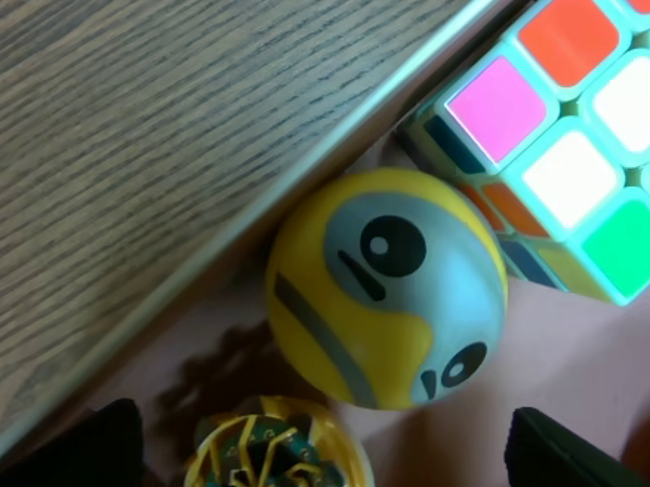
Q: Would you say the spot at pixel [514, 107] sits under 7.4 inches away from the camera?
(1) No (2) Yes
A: 2
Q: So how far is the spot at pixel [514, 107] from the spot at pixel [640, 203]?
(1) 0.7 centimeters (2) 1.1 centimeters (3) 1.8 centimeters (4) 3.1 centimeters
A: 4
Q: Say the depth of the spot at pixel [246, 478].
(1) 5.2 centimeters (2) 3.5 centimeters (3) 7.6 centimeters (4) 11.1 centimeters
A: 4
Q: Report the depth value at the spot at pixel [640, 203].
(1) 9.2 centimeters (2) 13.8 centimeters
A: 1
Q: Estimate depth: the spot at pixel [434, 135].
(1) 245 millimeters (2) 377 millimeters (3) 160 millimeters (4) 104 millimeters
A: 4
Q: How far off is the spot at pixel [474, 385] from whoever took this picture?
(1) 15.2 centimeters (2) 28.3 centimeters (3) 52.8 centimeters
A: 1
